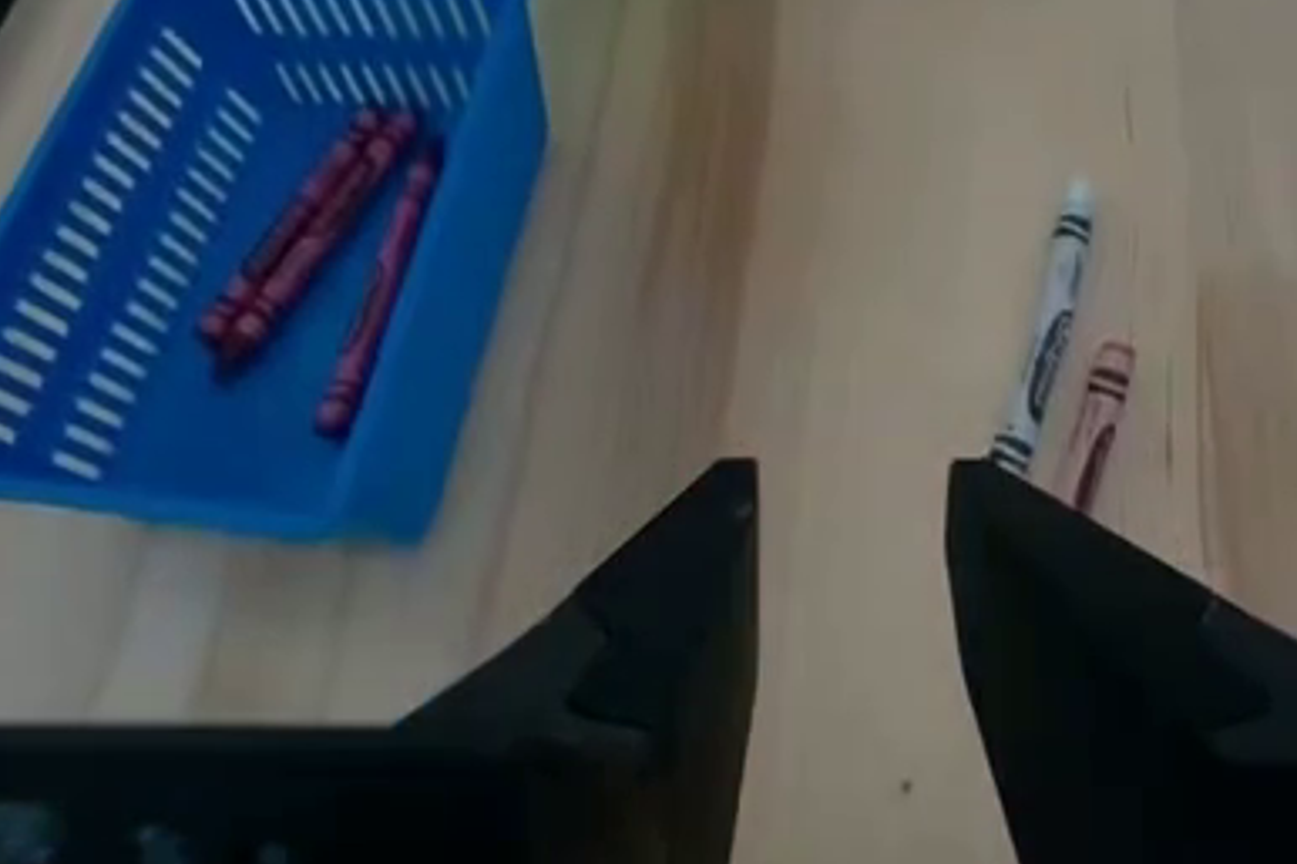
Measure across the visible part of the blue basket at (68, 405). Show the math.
Actual size ≈ 11.5 cm
Edges: (14, 188), (509, 259)
Size in pixels = √((509 - 14)² + (259 - 188)²) = 500 px
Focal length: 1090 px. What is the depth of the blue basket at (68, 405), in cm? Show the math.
Distance = focal length × actual size / size in pixels = 1090 × 11.5 / 500 = 25.1 cm
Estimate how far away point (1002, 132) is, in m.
0.290
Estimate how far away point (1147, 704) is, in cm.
6.4
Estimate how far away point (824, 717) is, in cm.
22.7
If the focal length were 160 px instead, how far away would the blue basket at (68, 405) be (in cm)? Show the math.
Distance = focal length × actual size / size in pixels = 160 × 11.5 / 500 = 3.7 cm
